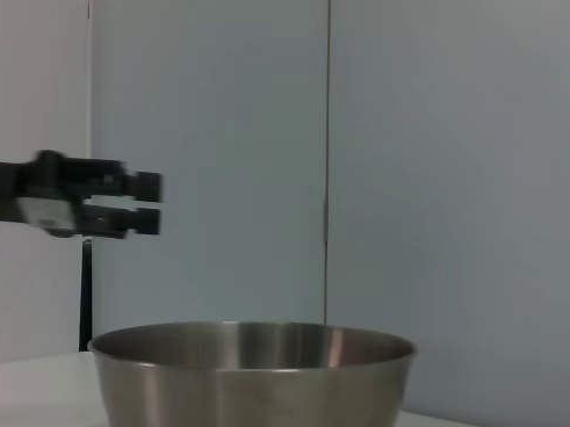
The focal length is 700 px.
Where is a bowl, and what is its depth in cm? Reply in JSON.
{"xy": [250, 409], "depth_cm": 40.1}
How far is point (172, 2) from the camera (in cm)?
85.8
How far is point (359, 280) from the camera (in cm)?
72.1
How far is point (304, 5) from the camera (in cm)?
74.4
